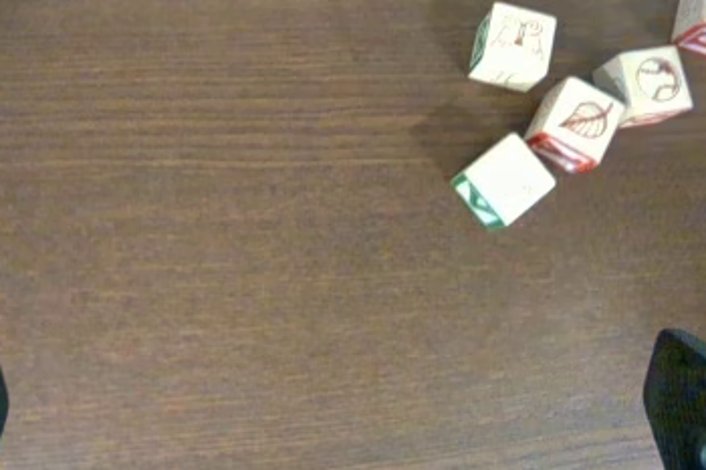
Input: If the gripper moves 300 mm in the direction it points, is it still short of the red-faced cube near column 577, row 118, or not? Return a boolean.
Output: False
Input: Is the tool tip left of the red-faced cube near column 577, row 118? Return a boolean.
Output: True
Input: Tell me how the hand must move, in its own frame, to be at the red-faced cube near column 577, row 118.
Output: Right 112 mm, then down 50 mm, then forward 200 mm
